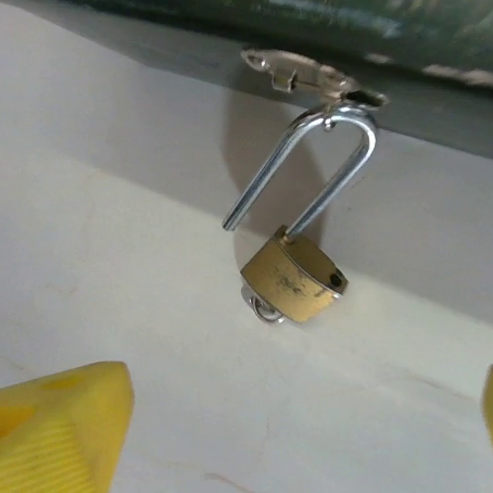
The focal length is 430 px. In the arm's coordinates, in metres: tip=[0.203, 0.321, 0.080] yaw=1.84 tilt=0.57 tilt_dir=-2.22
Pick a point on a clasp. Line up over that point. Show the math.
Clasp: pixel (305, 77)
Where the gripper would land: (370, 324)
Offset right in the image ≈ 0.004 m
Offset up in the image ≈ 0.062 m
Image right, in the arm's axes = (cos(yaw), sin(yaw)) = (cos(1.84), sin(1.84)) = (-0.266, 0.964)
Image up, in the arm's axes = (-sin(yaw), cos(yaw)) = (-0.964, -0.266)
Move = offset right × image right + offset up × image up = 0.004 × (-0.266, 0.964) + 0.062 × (-0.964, -0.266) = (-0.061, -0.013) m
Goal = tip + move = (0.203, 0.321) + (-0.061, -0.013) = (0.142, 0.308) m
Distance to move = √((-0.061)² + (-0.013)²) = 0.062 m
Lined up already (within 0.02 m)? 0.062 ≥ 0.02, so no
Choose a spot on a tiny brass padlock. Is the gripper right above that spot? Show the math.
Tiny brass padlock: pixel (294, 278)
Where the gripper would land: (370, 324)
Offset right in the image ≈ -0.020 m
Offset up in the image ≈ 0.017 m
Image right, in the arm's axes = (cos(yaw), sin(yaw)) = (cos(1.84), sin(1.84)) = (-0.266, 0.964)
Image up, in the arm's axes = (-sin(yaw), cos(yaw)) = (-0.964, -0.266)
Move = offset right × image right + offset up × image up = -0.020 × (-0.266, 0.964) + 0.017 × (-0.964, -0.266) = (-0.011, -0.024) m
Goal = tip + move = (0.203, 0.321) + (-0.011, -0.024) = (0.192, 0.297) m
Distance to move = √((-0.011)² + (-0.024)²) = 0.026 m
Lined up (within 0.02 m)? 0.026 ≥ 0.02, so no
